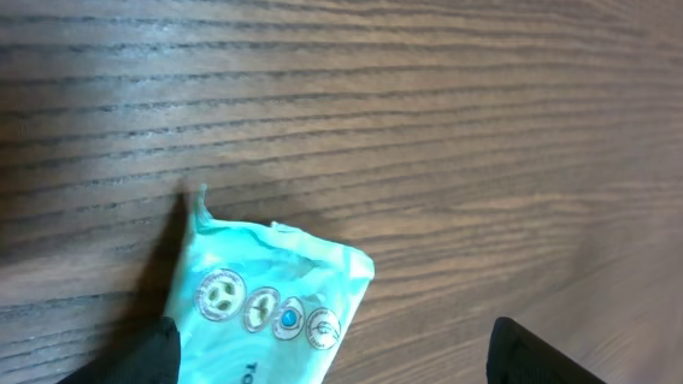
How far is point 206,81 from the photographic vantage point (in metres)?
0.124

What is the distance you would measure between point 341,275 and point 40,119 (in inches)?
4.00

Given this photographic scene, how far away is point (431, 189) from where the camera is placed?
0.197 meters

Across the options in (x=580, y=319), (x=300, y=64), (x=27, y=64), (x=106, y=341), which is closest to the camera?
(x=27, y=64)

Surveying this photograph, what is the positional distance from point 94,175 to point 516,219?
0.230 metres

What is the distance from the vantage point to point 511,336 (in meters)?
0.084

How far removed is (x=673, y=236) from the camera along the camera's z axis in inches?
18.12

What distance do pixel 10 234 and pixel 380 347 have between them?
0.523 feet

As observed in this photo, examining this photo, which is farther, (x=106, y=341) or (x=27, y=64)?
(x=106, y=341)

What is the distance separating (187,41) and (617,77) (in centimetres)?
30.9

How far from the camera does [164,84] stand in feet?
0.382

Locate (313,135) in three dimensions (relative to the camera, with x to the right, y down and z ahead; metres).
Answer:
(-0.011, -0.022, 0.151)

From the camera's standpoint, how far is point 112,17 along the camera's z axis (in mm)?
106

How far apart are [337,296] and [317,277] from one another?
12 millimetres

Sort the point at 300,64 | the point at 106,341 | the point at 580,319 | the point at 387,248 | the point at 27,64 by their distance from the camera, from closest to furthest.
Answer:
1. the point at 27,64
2. the point at 106,341
3. the point at 300,64
4. the point at 387,248
5. the point at 580,319

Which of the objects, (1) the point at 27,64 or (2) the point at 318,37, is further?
(2) the point at 318,37

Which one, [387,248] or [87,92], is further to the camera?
[387,248]

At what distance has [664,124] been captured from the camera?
0.371 metres

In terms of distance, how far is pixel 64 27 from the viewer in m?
0.100

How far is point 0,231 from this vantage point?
9.9 centimetres

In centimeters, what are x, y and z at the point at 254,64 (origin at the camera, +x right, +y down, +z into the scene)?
(-2.9, -4.3, 13.2)

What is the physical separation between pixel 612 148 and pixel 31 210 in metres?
0.369

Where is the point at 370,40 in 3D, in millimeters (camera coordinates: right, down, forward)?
(11, -61, 158)
